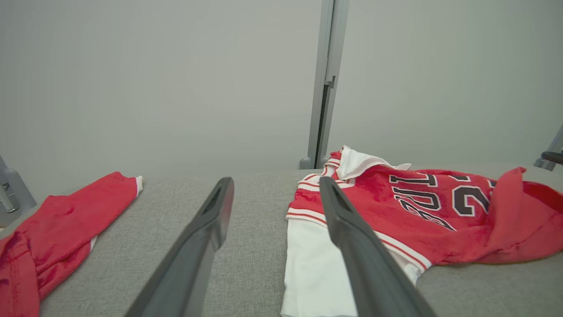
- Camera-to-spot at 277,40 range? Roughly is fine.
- 567 millimetres
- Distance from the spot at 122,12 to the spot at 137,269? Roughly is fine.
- 595 millimetres
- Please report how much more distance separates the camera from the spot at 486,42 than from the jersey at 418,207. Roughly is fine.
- 344 millimetres
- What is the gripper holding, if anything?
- Nothing, it is open
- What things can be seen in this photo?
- A red and white jersey, another piece of red clothing, a grey surface, pale wall panels, metal posts and two dark gripper fingers are in view.
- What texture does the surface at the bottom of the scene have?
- Fine speckled texture
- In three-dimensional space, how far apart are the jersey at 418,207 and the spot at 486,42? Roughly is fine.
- 717 millimetres
